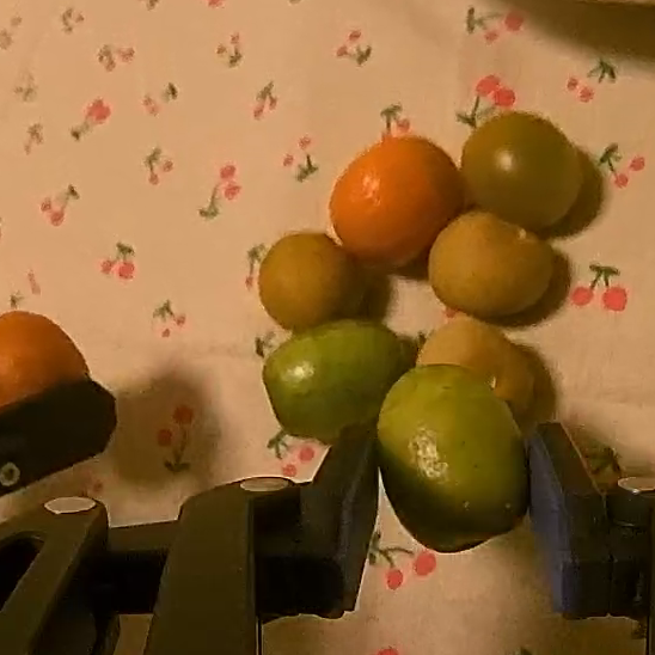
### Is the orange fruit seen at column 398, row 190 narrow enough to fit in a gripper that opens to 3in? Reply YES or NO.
YES.

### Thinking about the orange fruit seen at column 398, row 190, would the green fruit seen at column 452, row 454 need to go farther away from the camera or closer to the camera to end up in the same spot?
Farther.

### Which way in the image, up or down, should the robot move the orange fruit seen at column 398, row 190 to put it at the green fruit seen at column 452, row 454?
Down.

